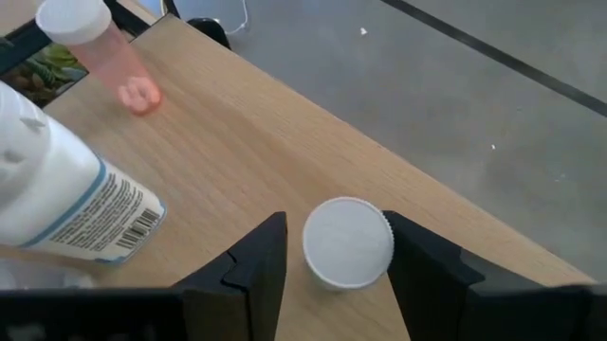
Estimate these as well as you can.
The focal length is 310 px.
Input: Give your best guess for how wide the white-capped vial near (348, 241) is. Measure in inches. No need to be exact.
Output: ~1 inch
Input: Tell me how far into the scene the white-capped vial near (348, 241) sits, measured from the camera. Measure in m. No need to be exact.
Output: ~0.09 metres
